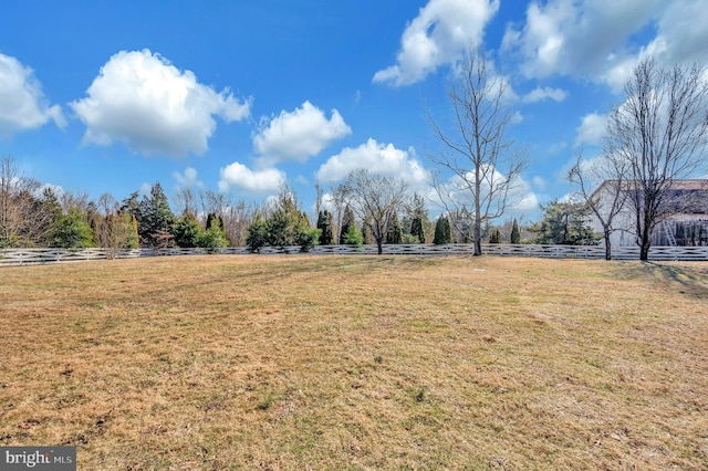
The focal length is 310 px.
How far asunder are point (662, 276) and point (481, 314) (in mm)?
10005

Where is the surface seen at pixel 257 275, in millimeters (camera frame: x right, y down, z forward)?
(-3411, 1423, 10773)

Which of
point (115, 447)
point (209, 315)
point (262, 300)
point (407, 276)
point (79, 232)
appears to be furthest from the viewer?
point (79, 232)

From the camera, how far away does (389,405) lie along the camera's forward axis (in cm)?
305

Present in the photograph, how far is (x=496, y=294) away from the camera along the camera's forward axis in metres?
7.71

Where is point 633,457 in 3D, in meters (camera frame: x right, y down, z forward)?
(2.19, 1.74, 2.40)

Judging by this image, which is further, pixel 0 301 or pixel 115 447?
pixel 0 301

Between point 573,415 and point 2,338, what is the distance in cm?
784

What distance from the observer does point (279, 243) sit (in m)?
27.2

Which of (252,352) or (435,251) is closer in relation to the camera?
(252,352)

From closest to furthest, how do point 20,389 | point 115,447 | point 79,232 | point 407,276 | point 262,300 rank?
point 115,447 → point 20,389 → point 262,300 → point 407,276 → point 79,232

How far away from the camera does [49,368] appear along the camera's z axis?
150 inches

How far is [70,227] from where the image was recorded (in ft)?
75.6

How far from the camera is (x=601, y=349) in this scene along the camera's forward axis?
4395 mm

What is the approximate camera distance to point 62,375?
3.65 meters

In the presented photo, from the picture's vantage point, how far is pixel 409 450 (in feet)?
8.04

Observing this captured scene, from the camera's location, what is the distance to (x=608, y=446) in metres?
2.52

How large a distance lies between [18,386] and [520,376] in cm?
571

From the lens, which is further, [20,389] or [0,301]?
[0,301]

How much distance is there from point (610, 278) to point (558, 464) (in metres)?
11.2

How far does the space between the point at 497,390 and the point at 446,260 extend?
13255 millimetres

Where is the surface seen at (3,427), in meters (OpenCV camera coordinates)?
(-3.12, 1.71, 2.73)

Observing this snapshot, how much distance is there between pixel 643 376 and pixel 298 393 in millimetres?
4086
